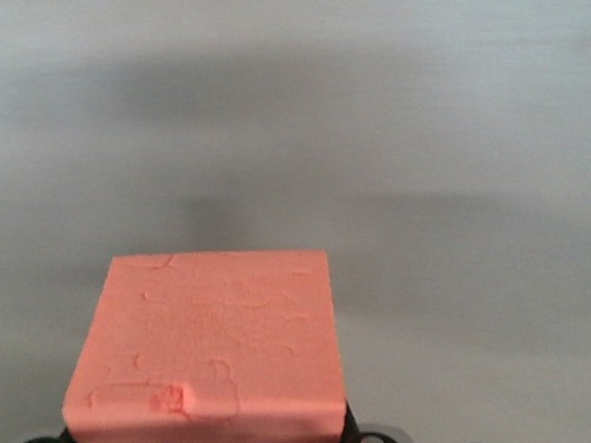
Which is the more distant of the point at (434, 361) and the point at (507, 93)?

The point at (434, 361).

So how far away from us is the point at (245, 215) in this picture?

10.4 inches.

Depth reading at the point at (533, 378)?

10.5 inches.

From this vantage point, how far off is the point at (557, 425)?

10.7 inches.

Quick check: how far is the point at (533, 378) from the point at (507, 93)?

5.3 inches.

Depth to the point at (415, 178), please.

9.7 inches.

